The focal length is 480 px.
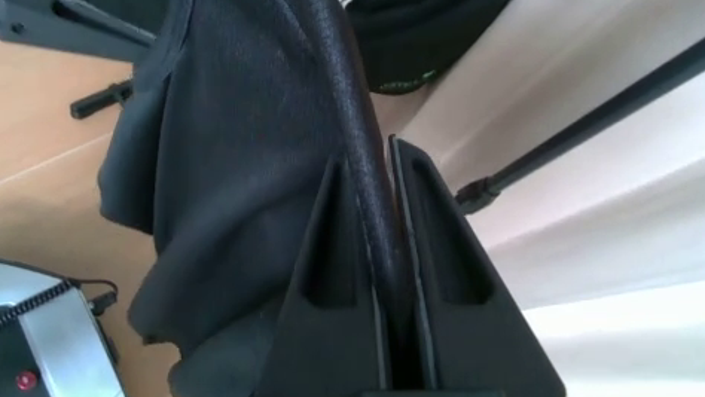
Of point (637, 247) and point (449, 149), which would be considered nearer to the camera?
point (637, 247)

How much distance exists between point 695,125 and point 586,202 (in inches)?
7.79

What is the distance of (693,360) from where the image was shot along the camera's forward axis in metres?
0.684

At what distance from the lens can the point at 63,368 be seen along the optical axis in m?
0.785

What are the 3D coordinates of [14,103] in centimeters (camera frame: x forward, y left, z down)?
(107.6, 78.4, -22.0)

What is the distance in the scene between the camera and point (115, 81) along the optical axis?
1187mm

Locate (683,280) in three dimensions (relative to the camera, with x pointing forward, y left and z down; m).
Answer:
(0.634, -0.432, 0.106)

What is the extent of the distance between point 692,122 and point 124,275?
105.8cm

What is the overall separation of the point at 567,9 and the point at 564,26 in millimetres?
23

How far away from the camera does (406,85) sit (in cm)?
76.7

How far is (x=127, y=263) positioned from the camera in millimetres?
1067

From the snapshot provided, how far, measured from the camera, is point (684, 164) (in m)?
0.563

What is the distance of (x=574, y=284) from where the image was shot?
30.89 inches

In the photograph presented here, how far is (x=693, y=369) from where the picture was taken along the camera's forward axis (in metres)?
0.692

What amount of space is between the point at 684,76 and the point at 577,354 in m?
0.670

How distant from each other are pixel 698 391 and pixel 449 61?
1.966 ft

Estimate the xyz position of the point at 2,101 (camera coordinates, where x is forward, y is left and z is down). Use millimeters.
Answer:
(1068, 806, -222)

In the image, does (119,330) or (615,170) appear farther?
(119,330)

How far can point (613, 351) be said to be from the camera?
0.799 metres

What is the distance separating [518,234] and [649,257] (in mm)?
221
